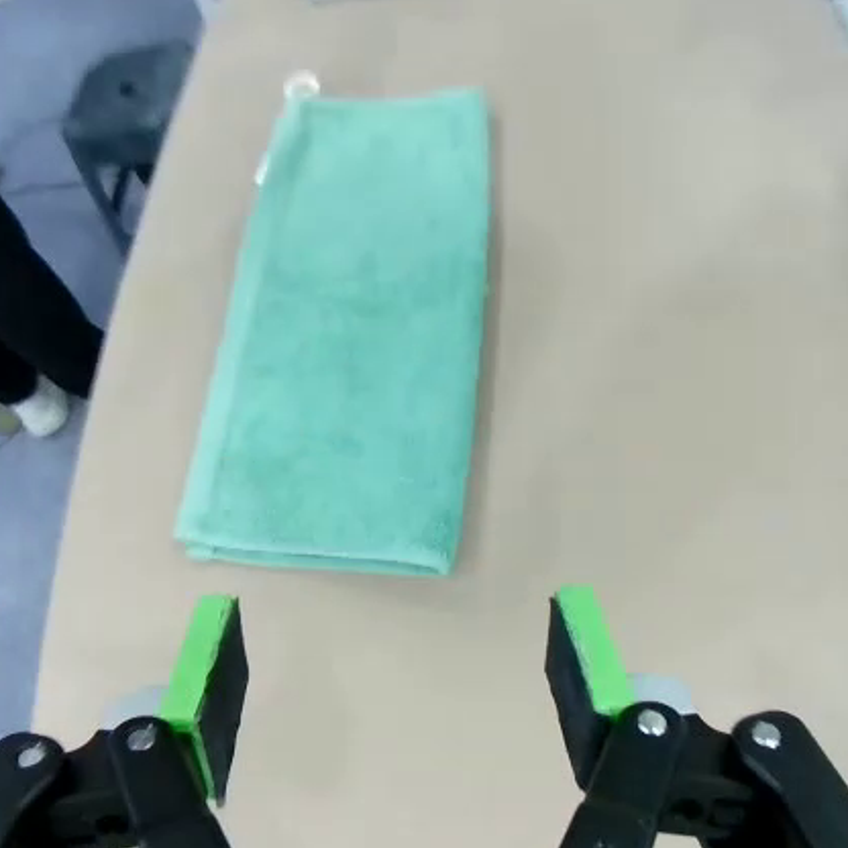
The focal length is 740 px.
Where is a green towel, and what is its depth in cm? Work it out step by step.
Pixel: (347, 331)
Endpoints: (227, 313), (483, 341)
Apparent size = sqrt((483 - 227)^2 + (341 - 313)^2) = 258 px
True size ≈ 17.2 cm
Distance = focal length * true size / apparent size = 740 * 17.2 / 258 = 49.3 cm
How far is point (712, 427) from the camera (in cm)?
41.0
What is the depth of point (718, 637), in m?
0.365
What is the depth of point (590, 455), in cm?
41.6
